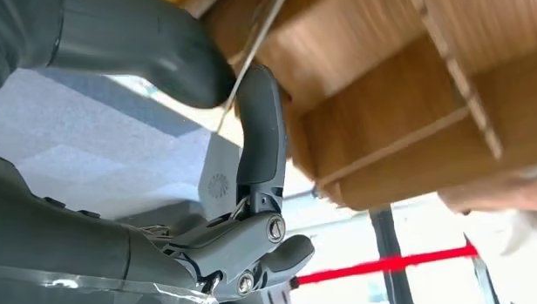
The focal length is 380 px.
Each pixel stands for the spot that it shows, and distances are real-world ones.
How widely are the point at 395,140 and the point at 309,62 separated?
6.6 cm

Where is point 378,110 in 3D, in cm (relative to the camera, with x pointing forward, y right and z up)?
(21.2, 6.1, 2.3)

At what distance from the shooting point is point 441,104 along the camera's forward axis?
193 mm

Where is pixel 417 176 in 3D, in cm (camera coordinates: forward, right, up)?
(22.0, 8.5, -1.4)

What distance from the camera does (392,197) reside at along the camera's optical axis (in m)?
0.225

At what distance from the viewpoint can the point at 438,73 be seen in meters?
0.198

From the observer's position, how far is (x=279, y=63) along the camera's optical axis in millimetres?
223

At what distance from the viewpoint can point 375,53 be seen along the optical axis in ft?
0.710

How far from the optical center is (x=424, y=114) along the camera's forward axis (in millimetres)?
197

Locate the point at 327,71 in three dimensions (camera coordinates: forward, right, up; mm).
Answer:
(225, 35, 48)

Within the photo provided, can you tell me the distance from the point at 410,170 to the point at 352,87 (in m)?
0.059

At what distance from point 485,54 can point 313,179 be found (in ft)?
0.389

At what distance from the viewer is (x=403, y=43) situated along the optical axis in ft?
0.693

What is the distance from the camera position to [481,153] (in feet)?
0.677

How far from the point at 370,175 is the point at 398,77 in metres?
0.059

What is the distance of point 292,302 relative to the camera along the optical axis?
4.267 feet
